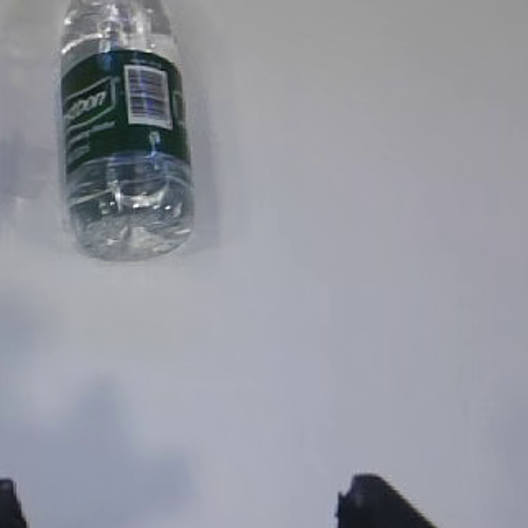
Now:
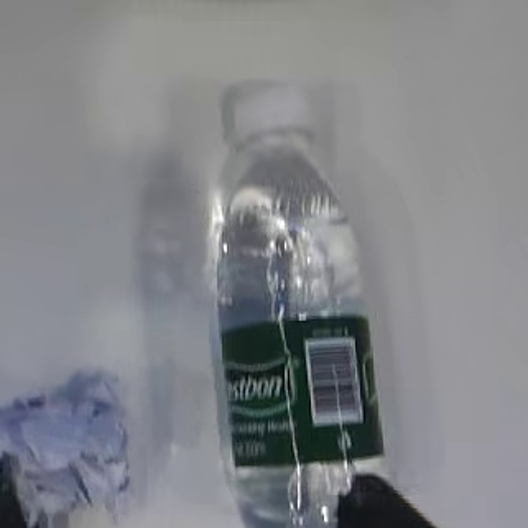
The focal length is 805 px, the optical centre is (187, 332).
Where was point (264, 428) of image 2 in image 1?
[89, 132]
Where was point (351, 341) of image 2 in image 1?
[163, 73]
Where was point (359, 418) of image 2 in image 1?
[168, 126]
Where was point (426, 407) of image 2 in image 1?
[235, 183]
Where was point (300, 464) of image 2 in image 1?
[115, 153]
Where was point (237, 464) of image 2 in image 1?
[68, 176]
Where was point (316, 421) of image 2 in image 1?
[131, 120]
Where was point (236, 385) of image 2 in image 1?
[69, 112]
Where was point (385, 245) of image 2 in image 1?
[202, 66]
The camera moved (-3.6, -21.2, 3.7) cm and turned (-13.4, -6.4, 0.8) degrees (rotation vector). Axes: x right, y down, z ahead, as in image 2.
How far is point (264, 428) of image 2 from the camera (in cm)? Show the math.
Match in image 1: (89, 132)
Lens distortion: small
With the camera's turn undone = (89, 132) rotated by (13.4, 6.4, -0.8) degrees = (171, -81)
Disparity in y = -81 - 428 = -509 px
Pixels from centre = -81 - 332 = -413 px
Depth = (focal length · move down - pixels from centre · move ahead) / disparity = (805 · (-21.2) - (-413) · 3.7) / (-509) = (-17066 - (-1528.1)) / (-509) = -15537.9 / (-509) = 30.5 cm
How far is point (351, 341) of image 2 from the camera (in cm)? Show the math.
Match in image 1: (163, 73)
Lens distortion: small
With the camera's turn undone = (163, 73) rotated by (13.4, 6.4, -0.8) degrees = (250, -158)
Disparity in y = -158 - 341 = -499 px
Pixels from centre = -158 - 332 = -490 px
Depth = (focal length · move down - pixels from centre · move ahead) / disparity = (805 · (-21.2) - (-490) · 3.7) / (-499) = (-17066 - (-1813)) / (-499) = -15253 / (-499) = 30.6 cm
